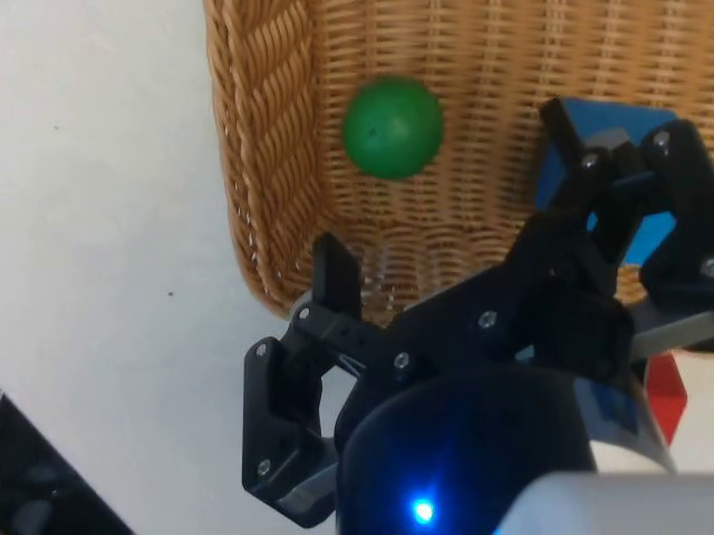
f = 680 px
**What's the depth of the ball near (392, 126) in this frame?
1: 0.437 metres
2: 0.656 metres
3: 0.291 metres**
3

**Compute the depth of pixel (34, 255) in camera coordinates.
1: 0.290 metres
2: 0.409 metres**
2

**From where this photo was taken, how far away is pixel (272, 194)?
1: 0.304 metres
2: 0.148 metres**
1

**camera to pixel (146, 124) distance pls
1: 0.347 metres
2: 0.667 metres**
1

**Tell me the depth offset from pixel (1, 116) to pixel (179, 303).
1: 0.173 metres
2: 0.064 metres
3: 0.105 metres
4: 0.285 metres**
2

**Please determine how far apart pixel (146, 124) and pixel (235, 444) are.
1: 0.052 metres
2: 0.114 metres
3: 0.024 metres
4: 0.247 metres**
4

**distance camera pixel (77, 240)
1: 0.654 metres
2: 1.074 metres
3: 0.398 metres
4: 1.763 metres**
3

